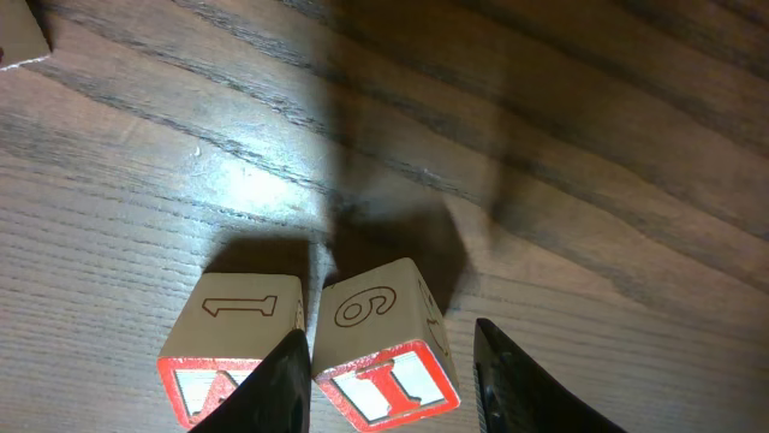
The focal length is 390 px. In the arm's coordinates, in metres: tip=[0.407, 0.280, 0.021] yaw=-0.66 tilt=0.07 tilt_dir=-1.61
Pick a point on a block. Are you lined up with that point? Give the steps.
Block: at (244, 308)
Spot straight below the gripper: (379, 357)
Offset right in the image ≈ -0.035 m
Offset up in the image ≈ 0.006 m
Image right, in the arm's axes = (cos(yaw), sin(yaw)) = (cos(-0.66), sin(-0.66)) = (0.790, -0.613)
Image up, in the arm's axes = (-sin(yaw), cos(yaw)) = (0.613, 0.790)
Move = offset right × image right + offset up × image up = -0.035 × (0.790, -0.613) + 0.006 × (0.613, 0.790) = (-0.024, 0.026) m
Target = tip + move = (0.407, 0.280) + (-0.024, 0.026) = (0.383, 0.306) m
Distance to move = √((-0.024)² + 0.026²) = 0.035 m
Lined up (within 0.02 m)? 0.035 ≥ 0.02, so no
